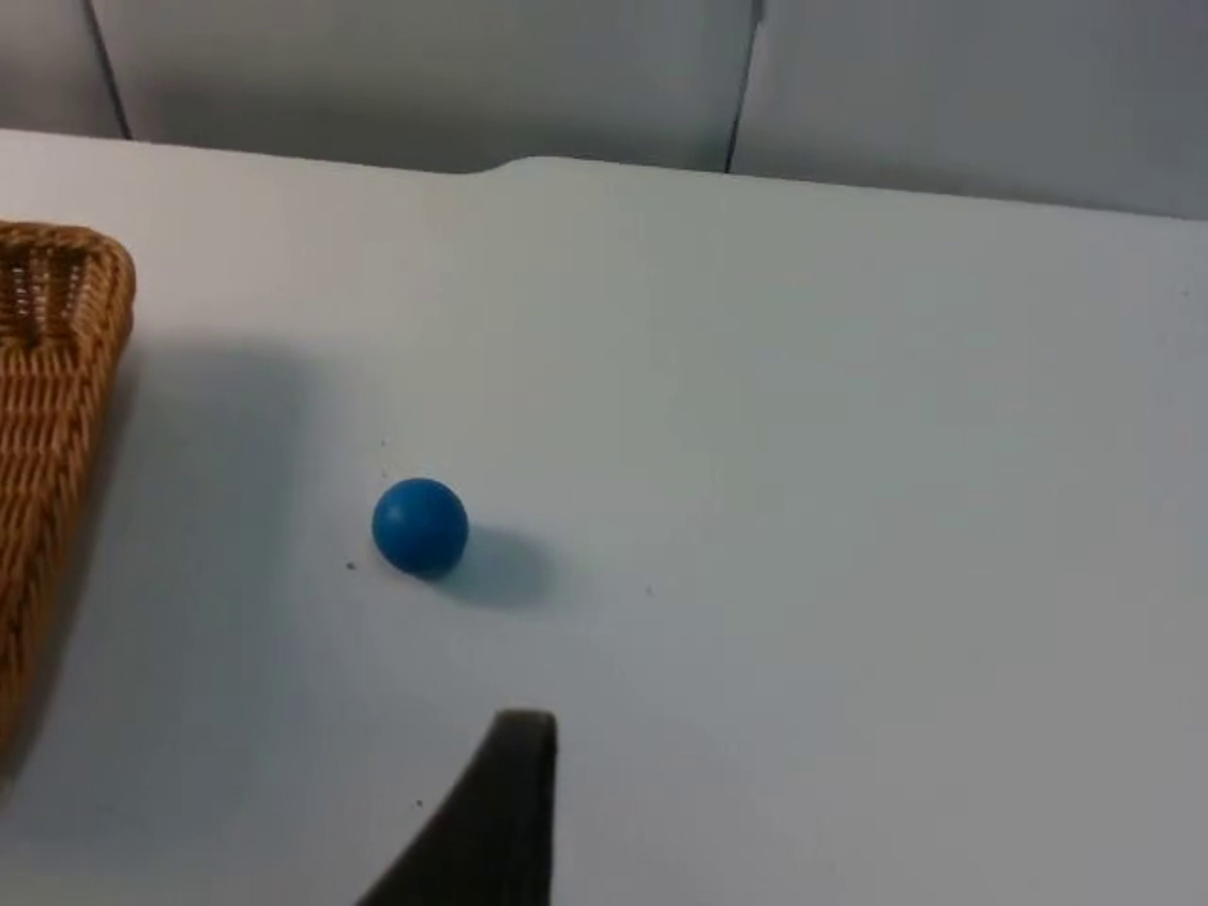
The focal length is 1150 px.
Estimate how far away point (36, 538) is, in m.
0.477
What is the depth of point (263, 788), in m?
0.458
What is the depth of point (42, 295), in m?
0.555
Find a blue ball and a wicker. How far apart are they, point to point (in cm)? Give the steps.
Blue ball: at (421, 523), depth ≈ 50.6 cm
Wicker: at (65, 274), depth ≈ 54.9 cm
Offset in the image plane ≈ 21.0 cm
Depth offset = 54.9 - 50.6 = 4.3 cm
Distance = sqrt(offset in the image plane^2 + depth offset^2) = sqrt(21.0^2 + 4.3^2) = 21.4 cm
